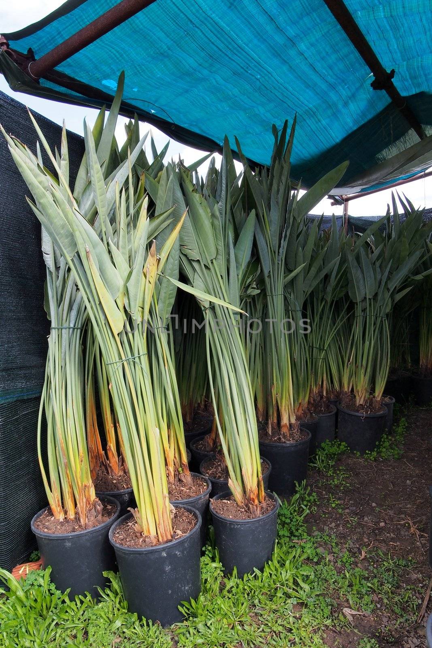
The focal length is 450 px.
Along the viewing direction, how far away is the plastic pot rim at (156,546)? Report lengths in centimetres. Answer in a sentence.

The z-distance from the camera to the plastic pot rim at (156,546) is 135.7 cm.

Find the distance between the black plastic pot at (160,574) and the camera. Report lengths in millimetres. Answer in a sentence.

The distance from the camera to the black plastic pot at (160,574) is 1374 mm.

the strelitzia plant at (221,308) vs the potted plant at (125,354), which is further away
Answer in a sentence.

Comparing the potted plant at (125,354) and the strelitzia plant at (221,308), the more distant object is the strelitzia plant.

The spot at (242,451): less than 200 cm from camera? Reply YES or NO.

YES

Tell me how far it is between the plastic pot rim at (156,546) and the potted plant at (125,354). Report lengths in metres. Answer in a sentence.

The potted plant at (125,354) lies at a distance from the plastic pot rim at (156,546) of about 0.594 m.

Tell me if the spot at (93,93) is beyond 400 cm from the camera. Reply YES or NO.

NO

